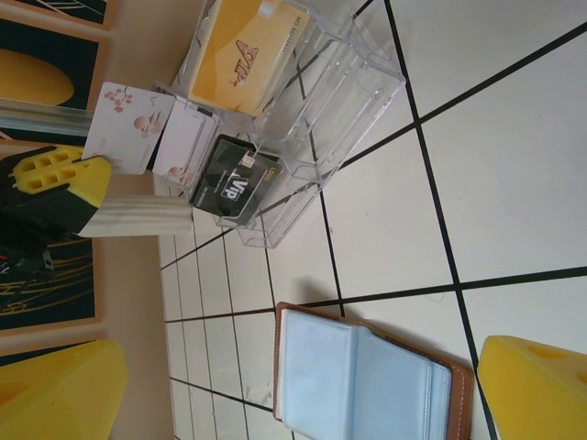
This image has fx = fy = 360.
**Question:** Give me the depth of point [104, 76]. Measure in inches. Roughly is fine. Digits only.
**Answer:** 25

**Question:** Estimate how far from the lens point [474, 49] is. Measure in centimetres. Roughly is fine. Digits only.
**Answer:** 19

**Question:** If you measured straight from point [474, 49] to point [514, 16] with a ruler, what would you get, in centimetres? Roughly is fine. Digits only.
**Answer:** 2

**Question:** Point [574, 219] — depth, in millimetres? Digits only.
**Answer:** 155

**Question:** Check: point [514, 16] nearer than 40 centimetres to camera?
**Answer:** Yes.

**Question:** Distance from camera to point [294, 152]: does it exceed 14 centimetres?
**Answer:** Yes.

